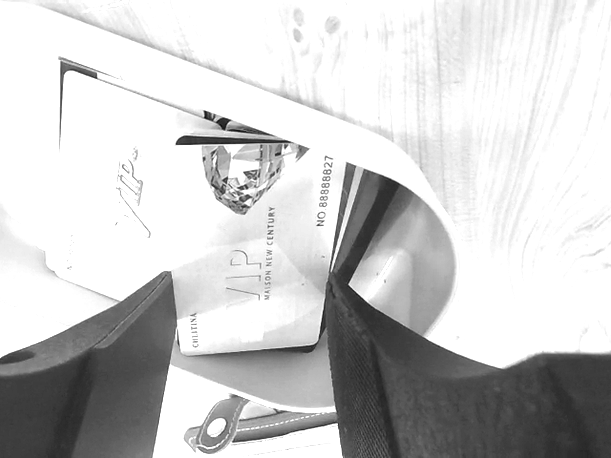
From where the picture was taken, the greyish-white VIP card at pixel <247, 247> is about 13 cm away.
